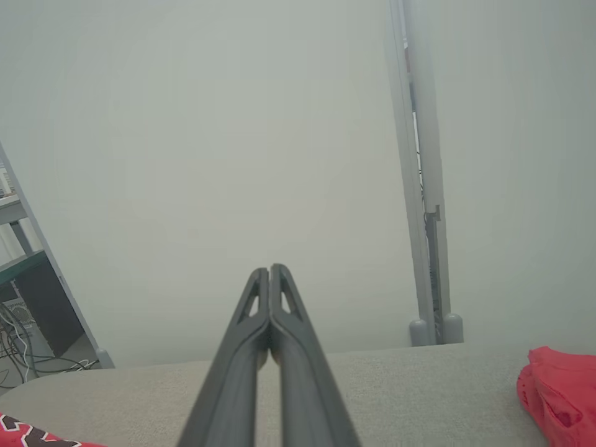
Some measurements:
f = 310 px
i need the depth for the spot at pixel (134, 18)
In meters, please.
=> 0.605 m, roughly.
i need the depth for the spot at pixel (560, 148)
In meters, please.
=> 0.588 m, roughly.
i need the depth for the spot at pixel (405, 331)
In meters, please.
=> 0.728 m, roughly.
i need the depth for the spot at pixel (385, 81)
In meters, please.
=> 0.594 m, roughly.
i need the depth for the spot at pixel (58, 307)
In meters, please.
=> 1.471 m, roughly.
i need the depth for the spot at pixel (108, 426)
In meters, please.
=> 0.386 m, roughly.
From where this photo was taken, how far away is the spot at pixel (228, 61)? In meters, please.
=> Depth: 0.613 m.
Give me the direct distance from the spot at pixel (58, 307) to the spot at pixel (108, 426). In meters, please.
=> That's roughly 1.493 m.
